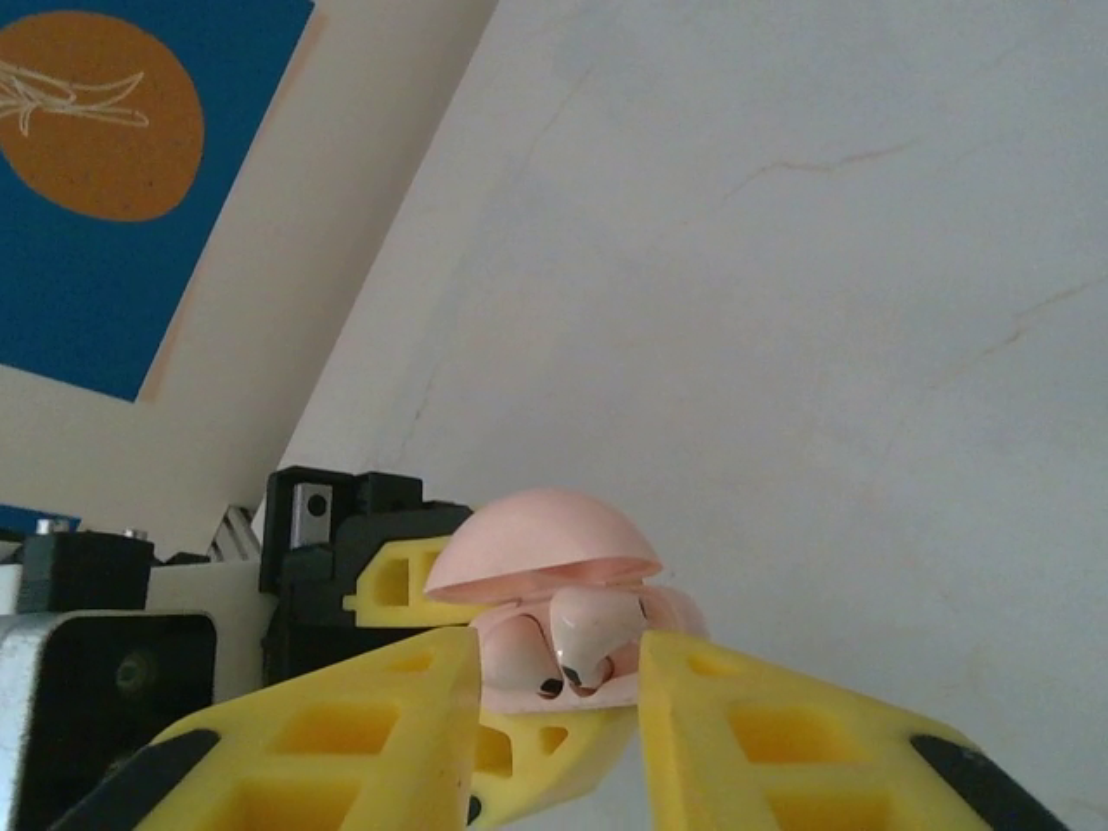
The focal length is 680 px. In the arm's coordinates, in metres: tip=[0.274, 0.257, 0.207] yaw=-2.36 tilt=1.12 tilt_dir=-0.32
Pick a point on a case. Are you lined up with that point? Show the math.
Case: at (572, 615)
Going straight down, the gripper lands at: (963, 713)
Error right in the image ≈ -0.011 m
Error up in the image ≈ 0.009 m
Image right, in the arm's axes = (cos(yaw), sin(yaw)) = (cos(-2.36), sin(-2.36)) = (-0.710, -0.704)
Image up, in the arm's axes = (-sin(yaw), cos(yaw)) = (0.704, -0.710)
Move = error right × image right + error up × image up = -0.011 × (-0.710, -0.704) + 0.009 × (0.704, -0.710) = (0.014, 0.001) m
New position = tip + move = (0.274, 0.257) + (0.014, 0.001) = (0.288, 0.258) m
Distance to move = √(0.014² + 0.001²) = 0.014 m
Lined up (within 0.02 m)? 0.014 < 0.02, so yes
